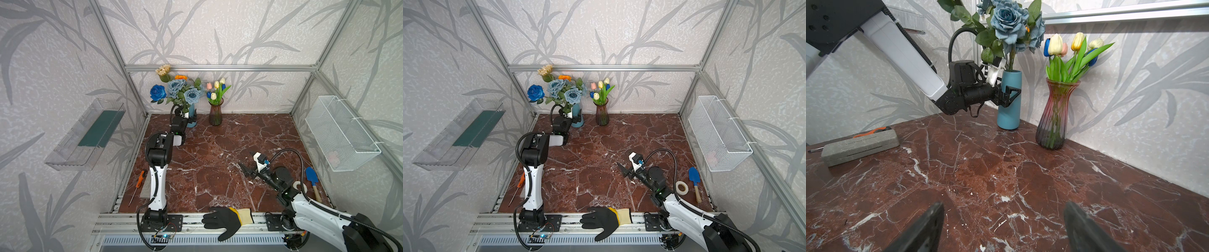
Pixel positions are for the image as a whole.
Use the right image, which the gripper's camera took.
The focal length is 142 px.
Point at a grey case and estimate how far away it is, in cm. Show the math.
Pixel: (860, 147)
Endpoints: (856, 137), (862, 157)
Span in the image = sqrt((862 - 856)^2 + (157 - 137)^2) = 21 px
Actual span ≈ 6.3 cm
Distance = focal length * actual span / span in the image = 142 * 6.3 / 21 = 42.6 cm
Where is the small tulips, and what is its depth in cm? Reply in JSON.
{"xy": [1077, 42], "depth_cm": 40.1}
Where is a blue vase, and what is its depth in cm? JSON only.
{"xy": [1009, 118], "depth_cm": 57.6}
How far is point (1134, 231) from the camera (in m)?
0.28
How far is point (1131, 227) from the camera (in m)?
0.28
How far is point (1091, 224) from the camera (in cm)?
7.1
